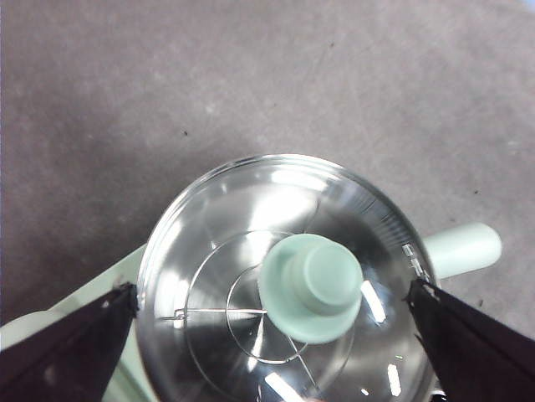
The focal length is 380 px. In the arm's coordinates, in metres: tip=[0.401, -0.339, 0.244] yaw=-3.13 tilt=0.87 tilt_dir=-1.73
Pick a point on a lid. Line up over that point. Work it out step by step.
Lid: pixel (257, 198)
Going straight down, the gripper lands at: (226, 361)
Offset right in the picture ≈ 0.003 m
Offset up in the picture ≈ 0.072 m
Picture right, in the arm's axes = (cos(yaw), sin(yaw)) = (cos(-3.13), sin(-3.13)) = (-1.000, -0.012)
Picture up, in the arm's axes = (-sin(yaw), cos(yaw)) = (0.012, -1.000)
Move = offset right × picture right + offset up × picture up = 0.003 × (-1.000, -0.012) + 0.072 × (0.012, -1.000) = (-0.002, -0.072) m
Target = tip + move = (0.401, -0.339) + (-0.002, -0.072) = (0.399, -0.411) m
Length of the move = √((-0.002)² + (-0.072)²) = 0.072 m
Lined up to begin with (within 0.02 m)? 0.072 ≥ 0.02, so no
